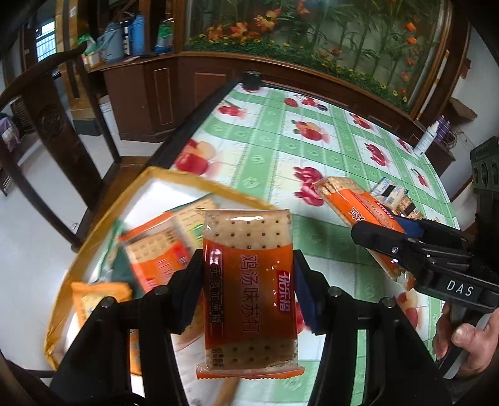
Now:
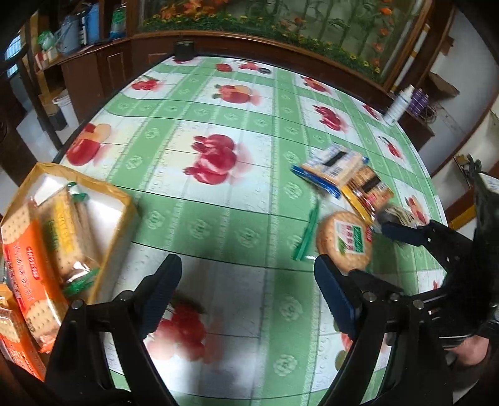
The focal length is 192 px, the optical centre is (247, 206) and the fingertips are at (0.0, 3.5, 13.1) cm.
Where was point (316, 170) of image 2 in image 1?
[379, 200]
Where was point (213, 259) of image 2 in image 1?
[326, 257]
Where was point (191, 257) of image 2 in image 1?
[312, 256]
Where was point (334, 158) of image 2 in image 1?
[387, 190]
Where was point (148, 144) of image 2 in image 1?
[259, 169]
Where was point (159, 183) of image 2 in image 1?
[279, 202]
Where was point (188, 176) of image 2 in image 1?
[298, 199]
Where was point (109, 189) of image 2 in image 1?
[262, 204]
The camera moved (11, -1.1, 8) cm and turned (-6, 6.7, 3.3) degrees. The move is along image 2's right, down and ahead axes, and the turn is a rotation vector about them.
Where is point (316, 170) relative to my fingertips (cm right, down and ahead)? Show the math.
Same point in image 1: (379, 200)
Lens distortion: too large to triangulate
Depth ≈ 21.7 cm
Right of the camera ≈ 8.3 cm
Down from the camera ≈ -4.2 cm
From the fingertips = (right, down, depth) - fingertips = (8.3, -4.2, 21.7) - (0.0, 3.5, 13.1) = (8.3, -7.7, 8.6) cm
Is that point where the fingertips would close? no
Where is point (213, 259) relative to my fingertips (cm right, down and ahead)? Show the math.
Same point in image 1: (326, 257)
Lens distortion: too large to triangulate
Depth ≈ 16.9 cm
Right of the camera ≈ -3.1 cm
Down from the camera ≈ 4.8 cm
From the fingertips = (right, down, depth) - fingertips = (-3.1, 4.8, 16.9) - (0.0, 3.5, 13.1) = (-3.1, 1.3, 3.8) cm
Is that point where the fingertips would close? no
